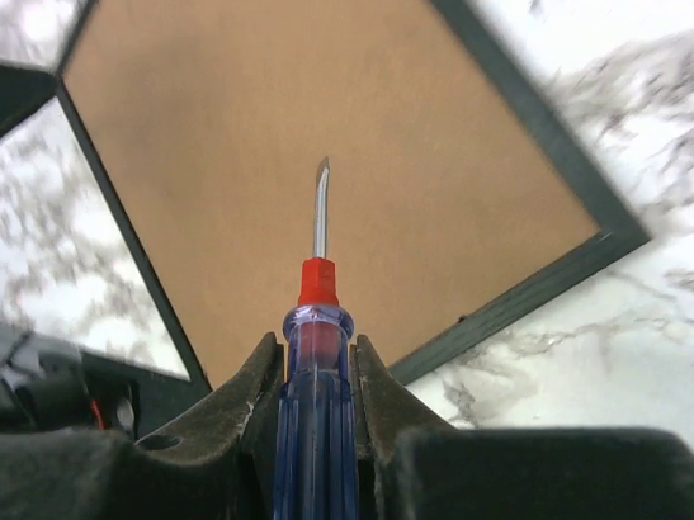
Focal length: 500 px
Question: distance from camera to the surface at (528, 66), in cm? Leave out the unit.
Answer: 25.4

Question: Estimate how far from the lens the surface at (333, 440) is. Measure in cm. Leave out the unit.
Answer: 10.5

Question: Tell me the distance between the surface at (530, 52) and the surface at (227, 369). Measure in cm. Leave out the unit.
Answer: 30.3

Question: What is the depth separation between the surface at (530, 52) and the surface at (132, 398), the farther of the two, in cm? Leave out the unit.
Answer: 23.4

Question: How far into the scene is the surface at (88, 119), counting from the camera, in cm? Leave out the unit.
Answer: 47.8

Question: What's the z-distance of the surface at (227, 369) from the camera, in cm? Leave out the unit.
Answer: 39.3

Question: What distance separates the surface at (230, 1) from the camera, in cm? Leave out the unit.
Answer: 35.5

